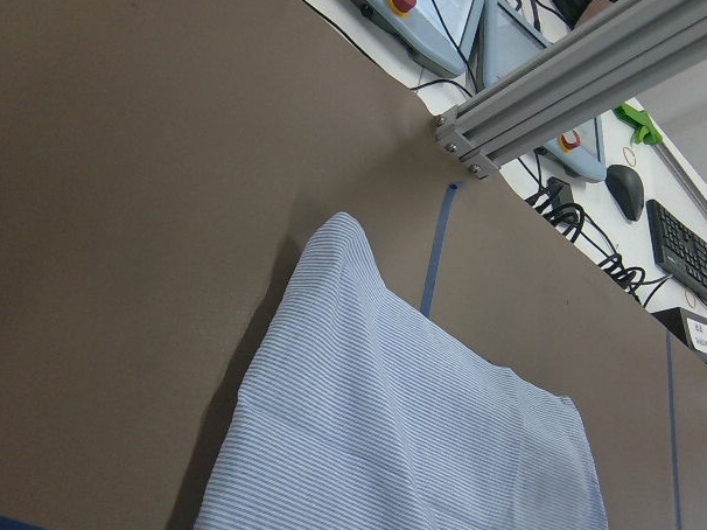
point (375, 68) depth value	47.1 centimetres
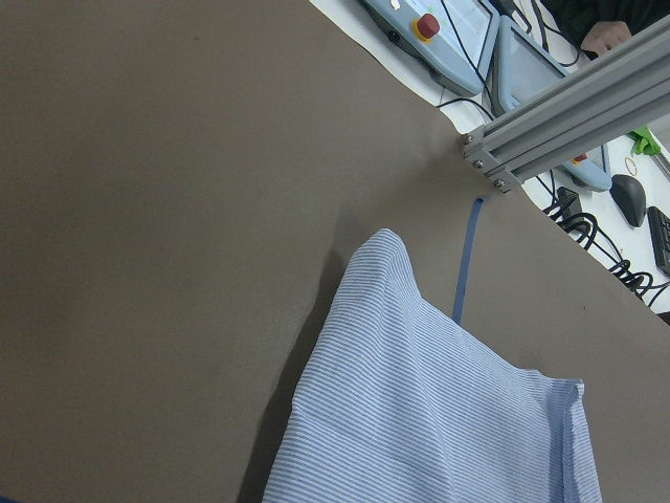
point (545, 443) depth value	40.1 centimetres
